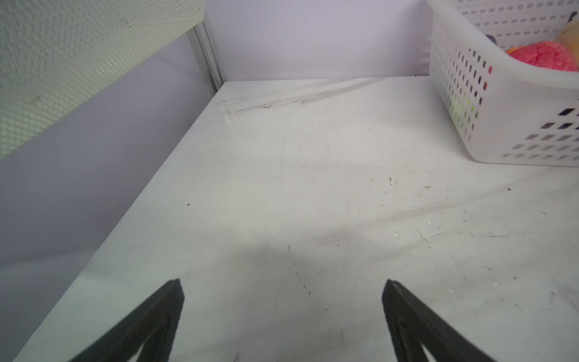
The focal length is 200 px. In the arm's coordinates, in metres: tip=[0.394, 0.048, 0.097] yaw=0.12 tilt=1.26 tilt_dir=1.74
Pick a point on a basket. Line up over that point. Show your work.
Basket: at (511, 102)
Where the gripper would land: (297, 333)
Gap right in the image ≈ 0.191 m
Gap up in the image ≈ 0.127 m
Image right, in the arm's axes = (cos(yaw), sin(yaw)) = (cos(0.12), sin(0.12)) = (0.993, 0.120)
Image up, in the arm's axes = (-sin(yaw), cos(yaw)) = (-0.120, 0.993)
Move = gap right × image right + gap up × image up = 0.191 × (0.993, 0.120) + 0.127 × (-0.120, 0.993) = (0.174, 0.149) m
Goal = tip + move = (0.394, 0.048) + (0.174, 0.149) = (0.568, 0.197) m
Length of the move = √(0.174² + 0.149²) = 0.229 m
Already lined up (within 0.02 m)? 0.229 ≥ 0.02, so no
